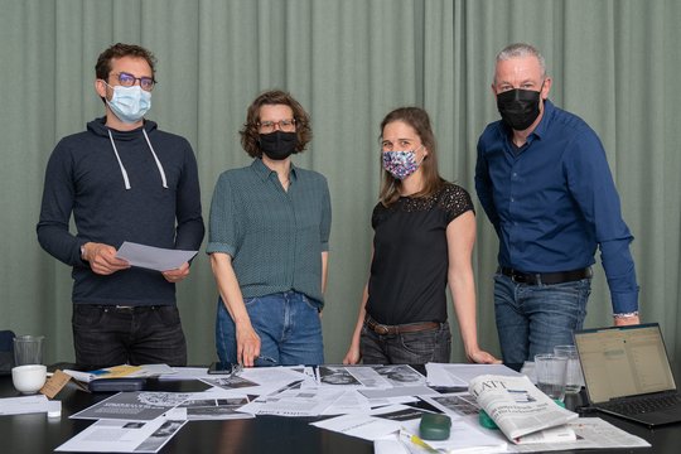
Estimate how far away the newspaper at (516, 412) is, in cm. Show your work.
Opposite edges: (469, 384), (577, 416)
Physical size ≈ 22.2 cm
Size in the image = √((577 − 469)² + (416 − 384)²) = 113 px
Focal length ≈ 680 px
Depth = focal length × physical size / size in the image = 680 × 22.2 / 113 = 133.6 cm
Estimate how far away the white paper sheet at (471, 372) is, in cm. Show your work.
Opposite edges: (426, 375), (520, 375)
Physical size ≈ 25.1 cm
Size in the image = 520 − 426 = 94 px
Depth = focal length × physical size / size in the image = 680 × 25.1 / 94 = 181.6 cm
